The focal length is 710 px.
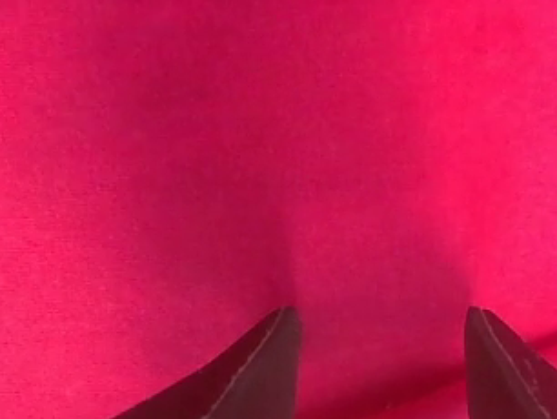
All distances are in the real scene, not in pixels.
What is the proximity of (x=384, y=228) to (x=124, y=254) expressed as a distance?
51 millimetres

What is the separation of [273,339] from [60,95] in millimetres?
56

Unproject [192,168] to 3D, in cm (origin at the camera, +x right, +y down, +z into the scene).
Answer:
(-1.6, -0.7, 13.5)

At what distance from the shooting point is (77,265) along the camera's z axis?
0.142m

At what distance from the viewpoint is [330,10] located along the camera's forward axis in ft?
0.407

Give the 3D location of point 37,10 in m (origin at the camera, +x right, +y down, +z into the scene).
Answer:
(-0.039, -0.032, 0.124)

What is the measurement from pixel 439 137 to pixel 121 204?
0.061m

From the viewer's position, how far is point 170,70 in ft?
0.422

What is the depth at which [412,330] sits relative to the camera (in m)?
0.149

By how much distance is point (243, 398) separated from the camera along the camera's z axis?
0.099 meters

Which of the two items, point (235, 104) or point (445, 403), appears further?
point (445, 403)

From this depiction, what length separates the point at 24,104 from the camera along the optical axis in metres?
0.130

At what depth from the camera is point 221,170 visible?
13.5 cm

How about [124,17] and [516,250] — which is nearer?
[124,17]

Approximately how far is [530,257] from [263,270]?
0.057 m

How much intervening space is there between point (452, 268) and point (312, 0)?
6.1 cm

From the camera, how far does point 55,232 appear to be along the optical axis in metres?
0.139

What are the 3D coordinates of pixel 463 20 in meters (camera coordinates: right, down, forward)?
(0.034, -0.034, 0.127)

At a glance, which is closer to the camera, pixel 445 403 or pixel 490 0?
pixel 490 0

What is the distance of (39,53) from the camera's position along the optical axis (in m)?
0.127

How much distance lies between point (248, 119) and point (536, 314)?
0.077 metres
